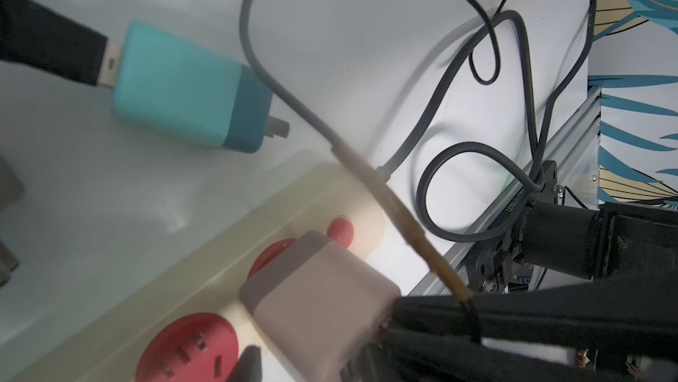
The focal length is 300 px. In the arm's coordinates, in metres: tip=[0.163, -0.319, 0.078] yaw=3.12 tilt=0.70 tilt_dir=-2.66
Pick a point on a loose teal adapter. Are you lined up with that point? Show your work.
Loose teal adapter: pixel (181, 93)
Spot straight below the gripper: (310, 356)
Error right in the image ≈ -0.026 m
Error up in the image ≈ 0.075 m
Image right, in the arm's axes = (cos(yaw), sin(yaw)) = (cos(3.12), sin(3.12)) = (-1.000, 0.022)
Image up, in the arm's axes = (-sin(yaw), cos(yaw)) = (-0.022, -1.000)
Move = error right × image right + error up × image up = -0.026 × (-1.000, 0.022) + 0.075 × (-0.022, -1.000) = (0.024, -0.076) m
Target = tip + move = (0.163, -0.319) + (0.024, -0.076) = (0.187, -0.395) m
Distance to move = √(0.024² + (-0.076)²) = 0.080 m
Lined up (within 0.02 m)? 0.080 ≥ 0.02, so no
